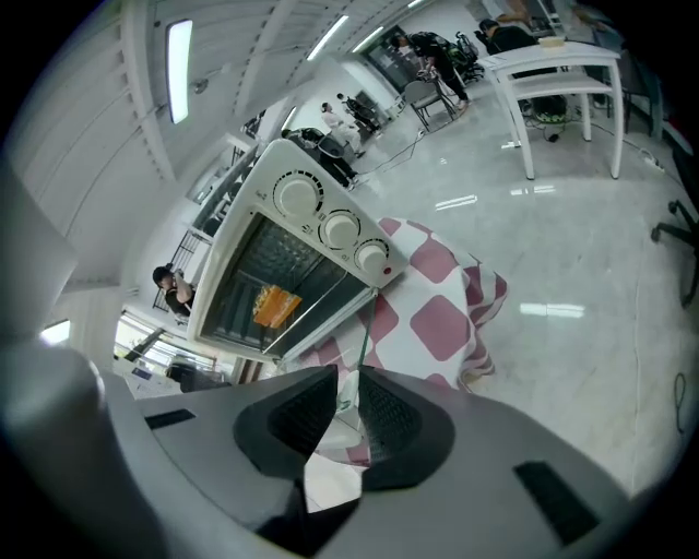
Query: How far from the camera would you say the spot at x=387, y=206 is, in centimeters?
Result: 183.8 centimeters
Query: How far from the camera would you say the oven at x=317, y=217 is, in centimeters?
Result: 18.2 centimeters
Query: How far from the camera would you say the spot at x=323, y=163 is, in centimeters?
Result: 257.7 centimeters
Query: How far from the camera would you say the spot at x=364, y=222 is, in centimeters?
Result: 20.1 centimeters
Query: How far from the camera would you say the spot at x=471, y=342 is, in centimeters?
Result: 18.8 centimeters
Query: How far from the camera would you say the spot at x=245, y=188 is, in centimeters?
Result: 14.3 centimeters
